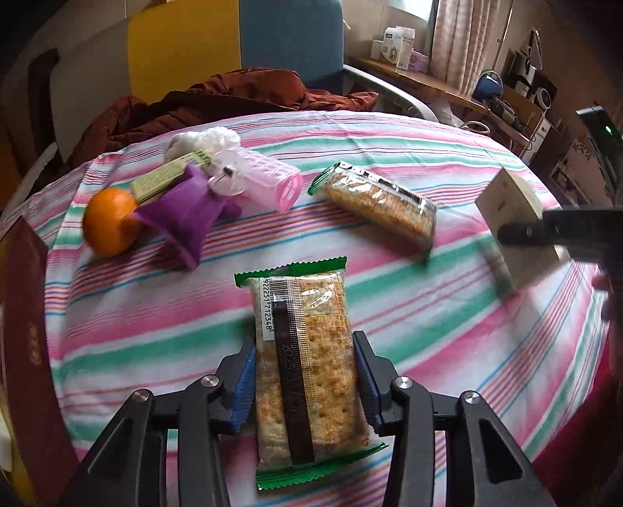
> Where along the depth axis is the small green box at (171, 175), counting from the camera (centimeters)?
Approximately 15.0 centimeters.
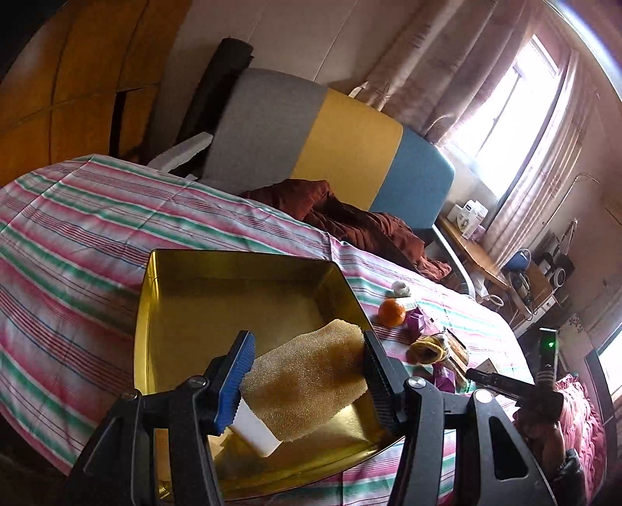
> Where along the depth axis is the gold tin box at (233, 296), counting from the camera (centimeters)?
Approximately 32.1 centimeters.
